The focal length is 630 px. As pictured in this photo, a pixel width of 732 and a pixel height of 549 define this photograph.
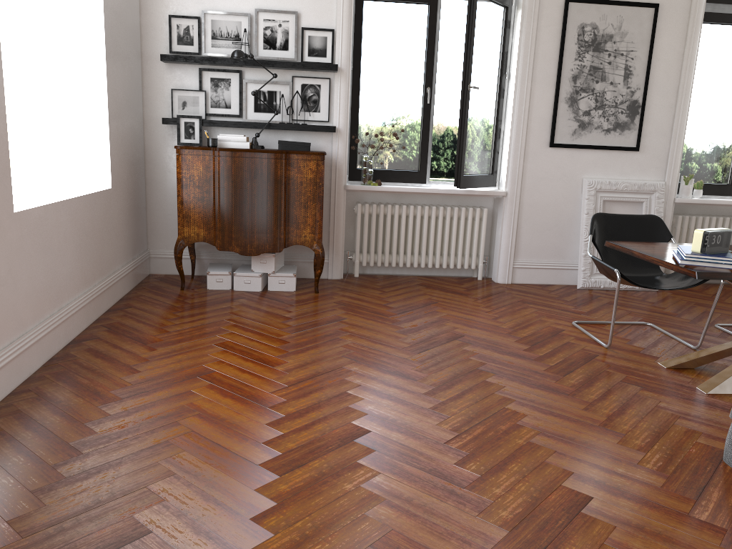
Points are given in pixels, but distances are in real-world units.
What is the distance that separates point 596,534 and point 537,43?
4.80 meters

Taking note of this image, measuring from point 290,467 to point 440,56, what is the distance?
7655mm

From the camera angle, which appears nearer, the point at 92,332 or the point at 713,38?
the point at 92,332

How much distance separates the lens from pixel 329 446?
278 centimetres

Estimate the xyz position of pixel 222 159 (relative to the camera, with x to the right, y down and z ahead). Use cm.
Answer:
(-116, -104, 512)

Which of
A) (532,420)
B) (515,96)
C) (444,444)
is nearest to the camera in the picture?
(444,444)

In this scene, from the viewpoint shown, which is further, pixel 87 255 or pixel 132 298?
pixel 132 298

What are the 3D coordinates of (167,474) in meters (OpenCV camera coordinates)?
(-0.78, 0.73, 2.49)

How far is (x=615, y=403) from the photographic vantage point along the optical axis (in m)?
3.41

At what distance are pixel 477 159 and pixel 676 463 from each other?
12.4ft

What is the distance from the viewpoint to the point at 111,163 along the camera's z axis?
4786 mm

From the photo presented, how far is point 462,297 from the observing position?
5642mm

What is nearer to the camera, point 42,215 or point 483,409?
point 483,409

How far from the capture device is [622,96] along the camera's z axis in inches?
235

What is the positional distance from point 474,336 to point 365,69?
116 inches

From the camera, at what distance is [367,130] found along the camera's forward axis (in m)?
6.12

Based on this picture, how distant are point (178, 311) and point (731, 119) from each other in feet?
18.7

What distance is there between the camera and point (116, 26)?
483 cm

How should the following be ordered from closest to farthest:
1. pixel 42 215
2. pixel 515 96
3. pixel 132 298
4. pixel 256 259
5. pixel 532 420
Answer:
pixel 532 420 < pixel 42 215 < pixel 132 298 < pixel 256 259 < pixel 515 96

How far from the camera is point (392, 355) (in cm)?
400

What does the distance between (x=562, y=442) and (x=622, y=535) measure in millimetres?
702

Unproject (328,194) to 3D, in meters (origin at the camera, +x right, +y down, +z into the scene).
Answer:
(-0.35, -0.89, 5.95)

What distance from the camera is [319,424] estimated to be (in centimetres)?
298
